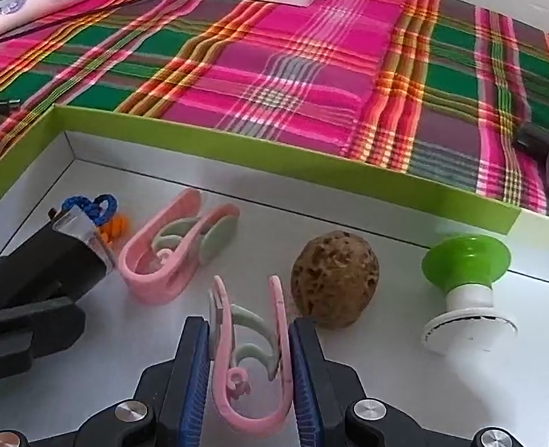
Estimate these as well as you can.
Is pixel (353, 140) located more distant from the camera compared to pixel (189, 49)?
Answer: nope
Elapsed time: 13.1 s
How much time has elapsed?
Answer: 13.1 s
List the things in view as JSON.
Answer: ["black gripper fingers", "two pink and grey U-shaped objects", "round brown walnut-like object", "green and white knob-shaped object", "small blue and orange item", "white container with green rim", "plaid cloth"]
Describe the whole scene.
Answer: A shallow white container with a green rim sits on a colourful plaid cloth. Inside are a round brown walnut-like object, a green and white knob-shaped item, and a pink and grey curved piece, with a small blue and orange item near the left side. Black gripper fingers hold a second pink and grey piece in the foreground.
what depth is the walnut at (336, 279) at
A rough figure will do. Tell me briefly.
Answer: Approximately 13 cm.
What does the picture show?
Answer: A black gripper holds a pink and grey U-shaped object over a white tray with a green rim that contains a few other small items.
